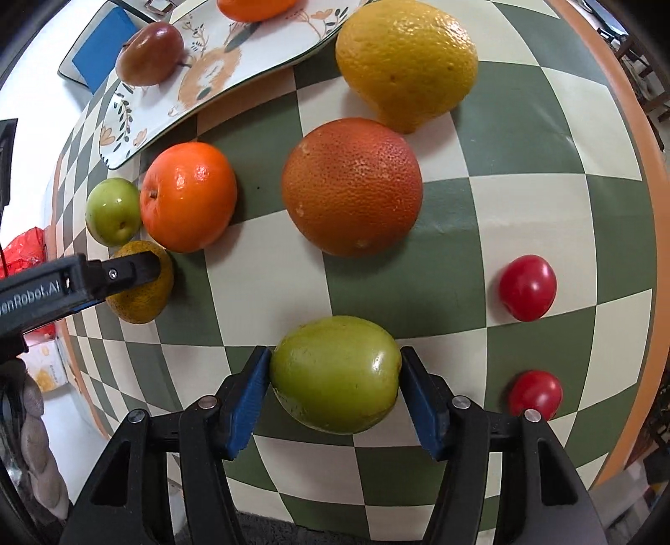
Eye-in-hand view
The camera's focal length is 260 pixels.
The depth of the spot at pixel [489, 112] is 96 millimetres.
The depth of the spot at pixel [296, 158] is 92 millimetres.
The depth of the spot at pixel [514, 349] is 110 millimetres.
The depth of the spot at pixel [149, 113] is 153 millimetres.
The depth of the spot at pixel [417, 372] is 87 millimetres.
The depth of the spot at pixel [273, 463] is 169 millimetres.
